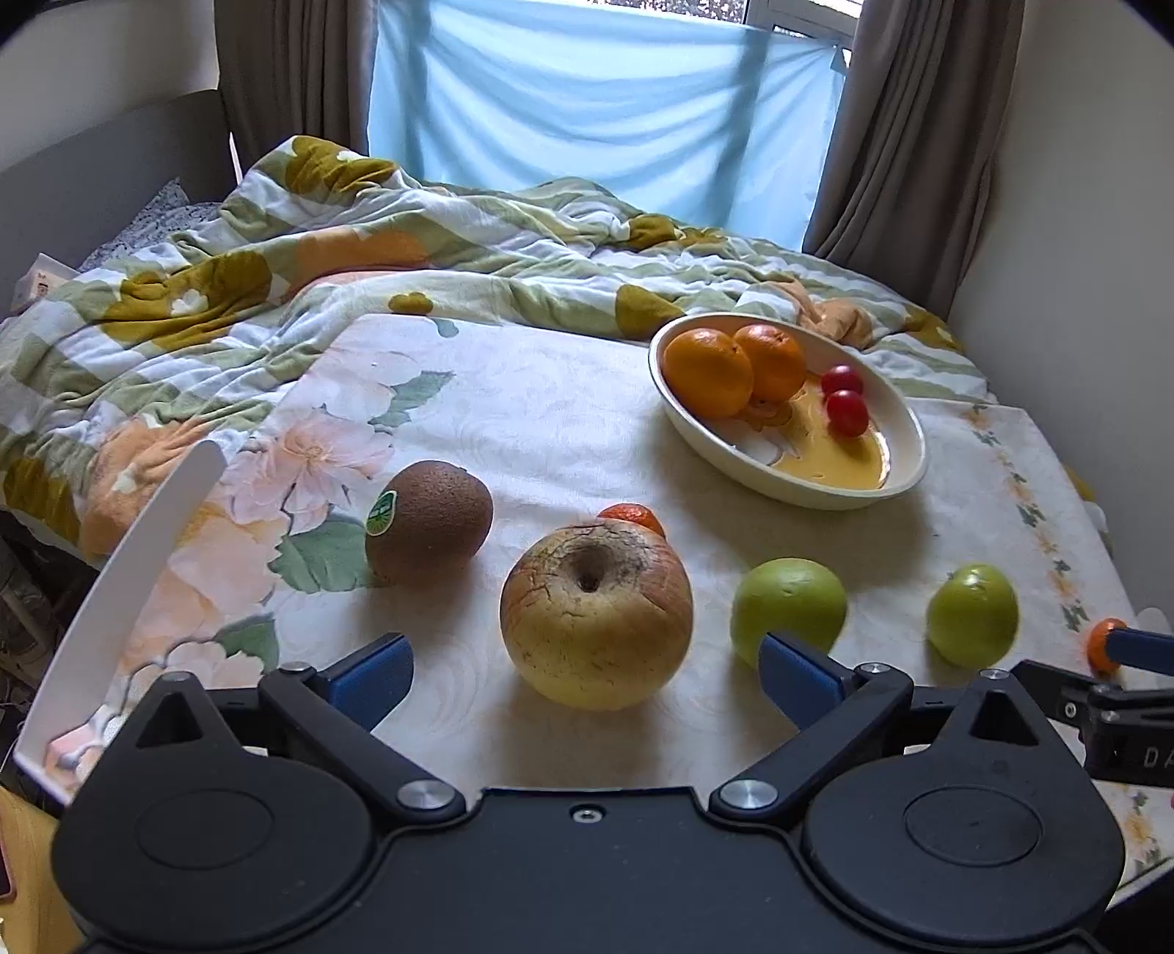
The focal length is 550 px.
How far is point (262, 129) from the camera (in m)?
1.026
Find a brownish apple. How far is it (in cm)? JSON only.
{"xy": [596, 604], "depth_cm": 17.3}
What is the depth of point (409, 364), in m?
0.350
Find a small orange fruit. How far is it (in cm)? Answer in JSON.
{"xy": [706, 369], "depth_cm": 30.2}
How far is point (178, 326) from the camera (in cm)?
65.7
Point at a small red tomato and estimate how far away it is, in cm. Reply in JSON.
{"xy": [845, 405], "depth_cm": 33.5}
